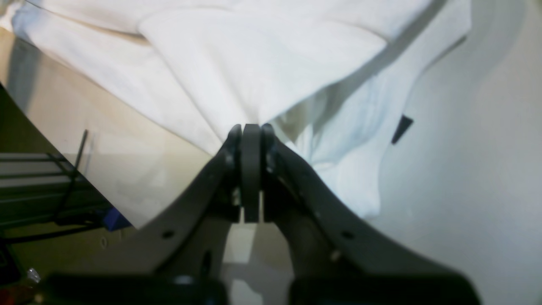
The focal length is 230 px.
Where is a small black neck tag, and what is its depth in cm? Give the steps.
Pixel: (402, 127)
Opposite edges: (394, 144), (408, 117)
Size in pixels = √((408 − 394)² + (144 − 117)²) = 30 px
Real size ≈ 2.2 cm
Depth = focal length × real size / size in pixels = 230 × 2.2 / 30 = 16.9 cm
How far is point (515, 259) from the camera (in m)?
0.15
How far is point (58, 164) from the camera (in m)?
0.28
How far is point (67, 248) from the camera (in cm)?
114.0
